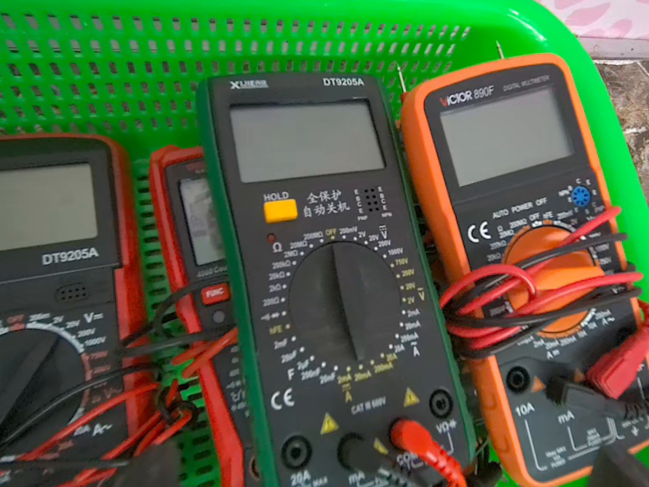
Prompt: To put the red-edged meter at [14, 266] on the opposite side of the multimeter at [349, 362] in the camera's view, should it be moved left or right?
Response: right

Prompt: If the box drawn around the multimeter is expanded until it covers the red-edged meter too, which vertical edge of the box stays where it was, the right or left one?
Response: right

